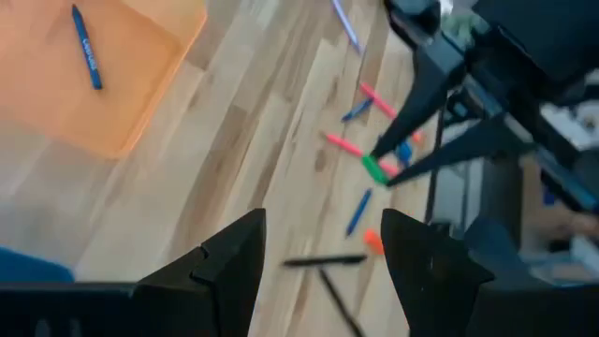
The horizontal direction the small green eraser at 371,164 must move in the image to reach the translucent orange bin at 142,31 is left.
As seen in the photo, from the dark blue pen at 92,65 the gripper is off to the right.
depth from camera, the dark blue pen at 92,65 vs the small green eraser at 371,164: farther
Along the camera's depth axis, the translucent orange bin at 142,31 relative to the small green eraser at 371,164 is farther.
